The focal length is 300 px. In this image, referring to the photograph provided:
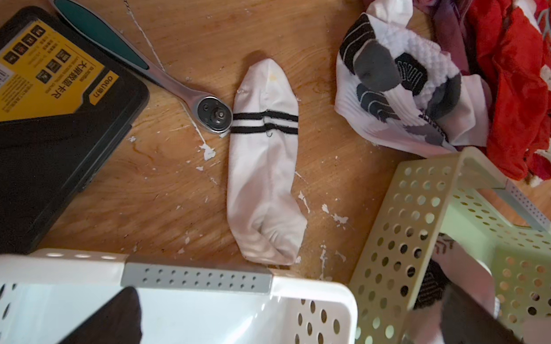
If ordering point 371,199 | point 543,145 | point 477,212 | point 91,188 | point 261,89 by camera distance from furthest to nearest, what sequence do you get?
point 543,145
point 477,212
point 371,199
point 261,89
point 91,188

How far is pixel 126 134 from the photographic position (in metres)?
0.215

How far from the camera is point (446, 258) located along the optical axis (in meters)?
0.292

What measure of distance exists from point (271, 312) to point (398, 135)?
0.205 m

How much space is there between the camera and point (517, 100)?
1.099 feet

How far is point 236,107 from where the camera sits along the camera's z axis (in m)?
0.250

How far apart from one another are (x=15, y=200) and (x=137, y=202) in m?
0.068

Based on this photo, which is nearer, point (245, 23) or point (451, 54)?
point (245, 23)

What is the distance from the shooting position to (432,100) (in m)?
0.309

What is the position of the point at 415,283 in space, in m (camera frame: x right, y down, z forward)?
(0.106, 0.077, 0.230)

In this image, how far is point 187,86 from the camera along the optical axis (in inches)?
9.60

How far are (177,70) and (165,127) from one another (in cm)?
4.6

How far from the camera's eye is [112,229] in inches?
8.90

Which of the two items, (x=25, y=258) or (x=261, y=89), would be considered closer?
(x=25, y=258)

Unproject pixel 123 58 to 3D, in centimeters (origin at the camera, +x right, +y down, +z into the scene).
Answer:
(-11.2, -7.9, 21.6)

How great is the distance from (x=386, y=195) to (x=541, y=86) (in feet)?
0.770

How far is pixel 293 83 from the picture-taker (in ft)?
0.920

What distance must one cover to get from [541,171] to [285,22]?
0.411 meters

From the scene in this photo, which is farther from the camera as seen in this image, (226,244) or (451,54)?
(451,54)

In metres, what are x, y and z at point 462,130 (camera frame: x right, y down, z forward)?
(0.211, -0.044, 0.321)

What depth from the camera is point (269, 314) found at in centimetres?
27.0

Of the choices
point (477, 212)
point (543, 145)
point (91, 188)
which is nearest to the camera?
point (91, 188)

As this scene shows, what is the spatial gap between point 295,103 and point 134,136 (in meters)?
0.137
